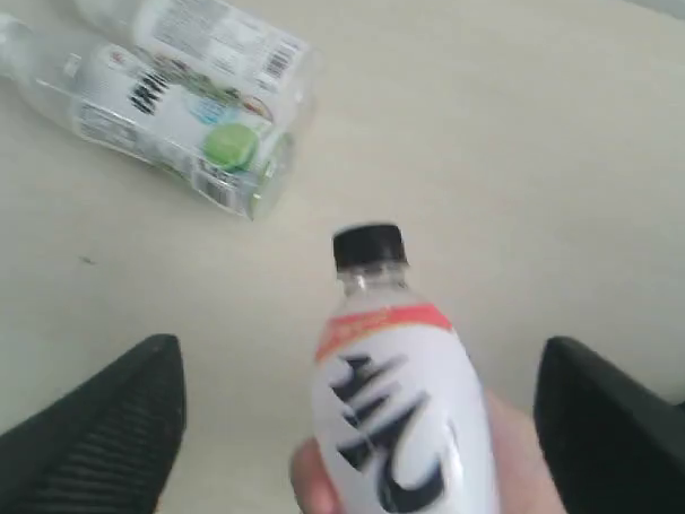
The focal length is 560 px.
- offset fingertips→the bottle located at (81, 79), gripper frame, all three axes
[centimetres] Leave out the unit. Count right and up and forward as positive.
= [-19.8, +2.6, +32.0]
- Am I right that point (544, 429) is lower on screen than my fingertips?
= yes
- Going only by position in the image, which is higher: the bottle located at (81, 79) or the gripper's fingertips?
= the bottle located at (81, 79)
